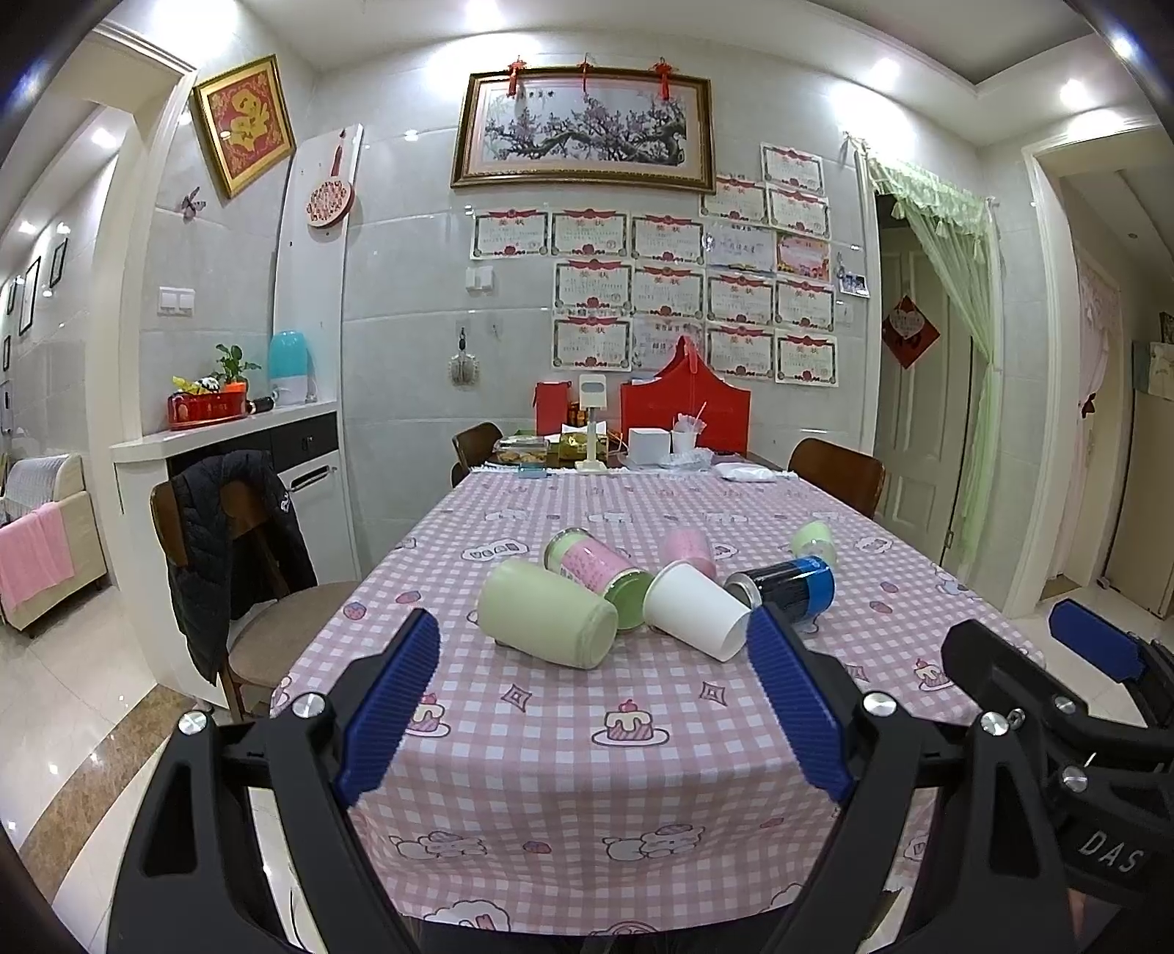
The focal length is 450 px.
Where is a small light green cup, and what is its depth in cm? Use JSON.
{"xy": [536, 610], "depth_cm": 35.8}
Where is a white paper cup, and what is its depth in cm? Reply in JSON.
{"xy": [687, 604], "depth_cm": 39.2}
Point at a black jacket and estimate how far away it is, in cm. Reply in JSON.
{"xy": [221, 581], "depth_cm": 74.5}
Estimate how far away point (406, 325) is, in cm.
149.1
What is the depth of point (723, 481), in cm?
104.3
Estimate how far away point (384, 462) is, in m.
1.62
